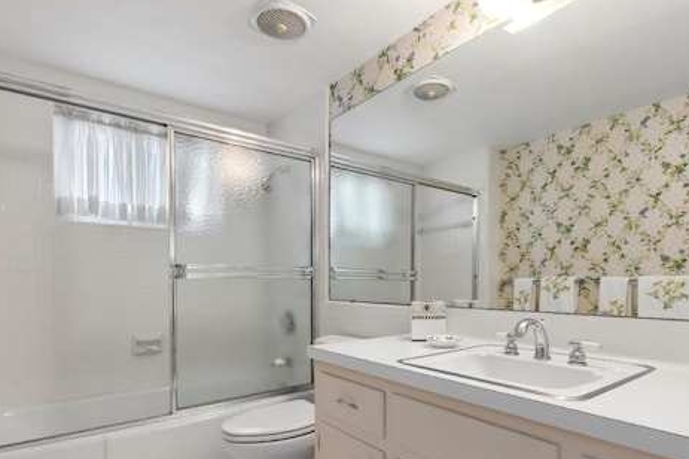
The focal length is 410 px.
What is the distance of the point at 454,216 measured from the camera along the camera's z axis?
1.73 metres

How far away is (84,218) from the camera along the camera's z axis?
7.55ft

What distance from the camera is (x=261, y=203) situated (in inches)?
99.8

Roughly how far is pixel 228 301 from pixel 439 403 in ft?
5.47

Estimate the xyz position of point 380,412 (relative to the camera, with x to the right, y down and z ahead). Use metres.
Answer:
(0.10, 0.53, 1.14)

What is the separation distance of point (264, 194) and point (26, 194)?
1.21 metres

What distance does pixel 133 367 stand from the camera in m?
2.46

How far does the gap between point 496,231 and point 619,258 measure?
0.43m

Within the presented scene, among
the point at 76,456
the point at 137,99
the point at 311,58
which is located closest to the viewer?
the point at 76,456

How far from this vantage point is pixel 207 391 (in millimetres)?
2222

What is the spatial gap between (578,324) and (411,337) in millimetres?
590

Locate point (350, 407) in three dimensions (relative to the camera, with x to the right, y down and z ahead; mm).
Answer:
(20, 558, 1250)

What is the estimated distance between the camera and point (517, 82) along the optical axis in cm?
157

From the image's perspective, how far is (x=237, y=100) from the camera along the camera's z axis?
276cm

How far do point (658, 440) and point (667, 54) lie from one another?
110cm

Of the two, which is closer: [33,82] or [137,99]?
[33,82]

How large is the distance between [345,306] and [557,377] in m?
1.32

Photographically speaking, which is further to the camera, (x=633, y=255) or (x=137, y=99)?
(x=137, y=99)

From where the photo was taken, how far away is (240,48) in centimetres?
214

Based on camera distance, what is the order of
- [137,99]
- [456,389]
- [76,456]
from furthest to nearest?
[137,99] > [76,456] > [456,389]

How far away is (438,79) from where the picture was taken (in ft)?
6.11

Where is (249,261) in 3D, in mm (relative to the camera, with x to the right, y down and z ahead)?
(-554, 196, 2438)

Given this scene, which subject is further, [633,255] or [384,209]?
[384,209]
